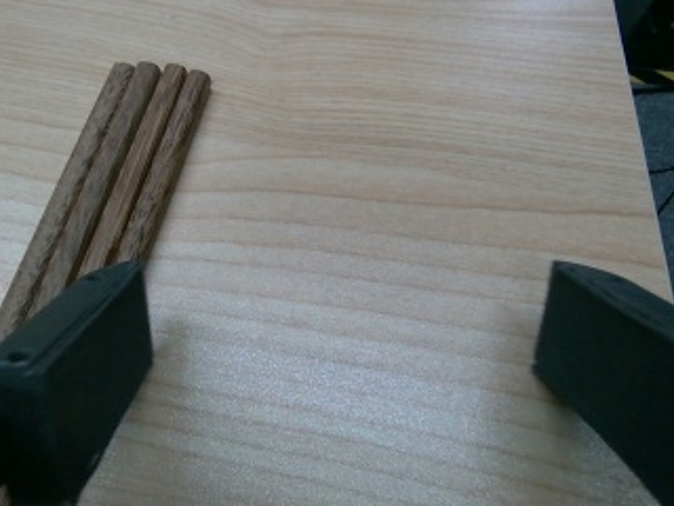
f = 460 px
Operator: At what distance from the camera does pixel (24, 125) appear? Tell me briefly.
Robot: Around 5.0 inches.
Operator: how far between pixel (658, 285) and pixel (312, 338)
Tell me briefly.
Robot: About 3.3 inches, straight-line.
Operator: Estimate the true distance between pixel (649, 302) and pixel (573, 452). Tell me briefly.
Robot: That's roughly 1.5 inches.
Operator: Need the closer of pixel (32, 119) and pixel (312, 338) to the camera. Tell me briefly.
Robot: Pixel (312, 338) is closer to the camera.
